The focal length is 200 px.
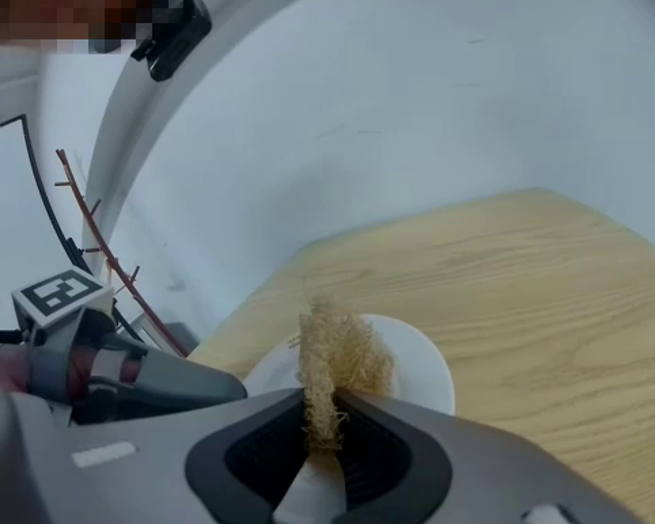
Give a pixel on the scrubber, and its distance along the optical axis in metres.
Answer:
[336, 349], 0.106 metres

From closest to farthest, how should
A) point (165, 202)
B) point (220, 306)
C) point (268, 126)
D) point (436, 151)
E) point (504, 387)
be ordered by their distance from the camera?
point (504, 387), point (436, 151), point (268, 126), point (165, 202), point (220, 306)

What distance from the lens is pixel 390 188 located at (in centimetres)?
42.3

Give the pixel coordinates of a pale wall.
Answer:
(431, 92)

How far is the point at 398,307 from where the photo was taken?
185mm

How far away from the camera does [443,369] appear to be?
0.347ft

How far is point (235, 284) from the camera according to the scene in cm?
75.6

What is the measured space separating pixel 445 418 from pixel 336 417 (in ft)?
0.161

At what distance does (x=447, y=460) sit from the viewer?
0.121ft

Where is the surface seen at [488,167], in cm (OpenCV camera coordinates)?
(30.8, -19.1, 32.7)

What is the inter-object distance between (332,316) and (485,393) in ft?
0.332

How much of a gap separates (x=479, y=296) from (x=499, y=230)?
144mm

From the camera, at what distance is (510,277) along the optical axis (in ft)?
0.498

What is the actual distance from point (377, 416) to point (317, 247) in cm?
42.9

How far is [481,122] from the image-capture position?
0.297m

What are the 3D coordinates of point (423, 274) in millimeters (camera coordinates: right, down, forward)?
(105, 13, 214)

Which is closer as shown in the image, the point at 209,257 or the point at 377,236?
the point at 377,236

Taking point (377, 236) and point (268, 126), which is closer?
point (377, 236)

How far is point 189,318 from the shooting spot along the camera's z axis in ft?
3.525

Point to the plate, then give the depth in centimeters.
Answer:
(420, 367), 11.5 centimeters
